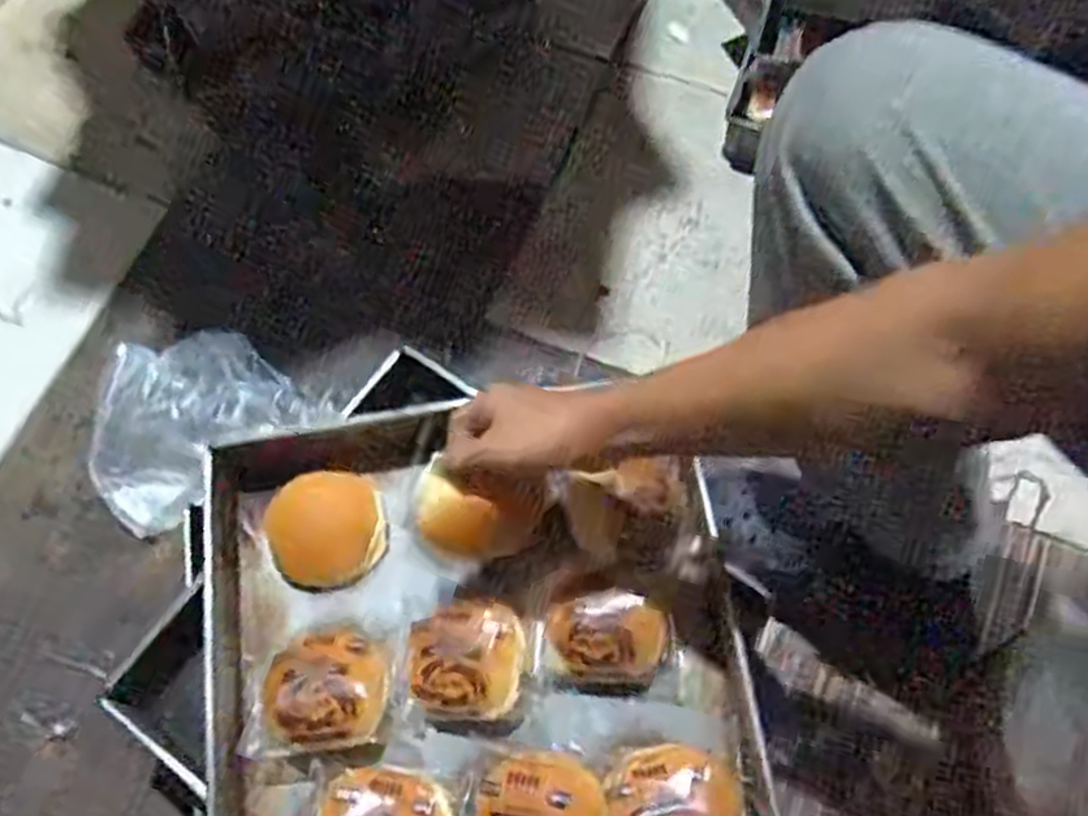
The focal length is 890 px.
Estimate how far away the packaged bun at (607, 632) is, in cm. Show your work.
Edges: (544, 637), (670, 637)
Real size ≈ 10.1 cm
Size in the image = 670 − 544 = 126 px
Depth = focal length × real size ÷ size in the image = 890 × 10.1 ÷ 126 = 71.3 cm
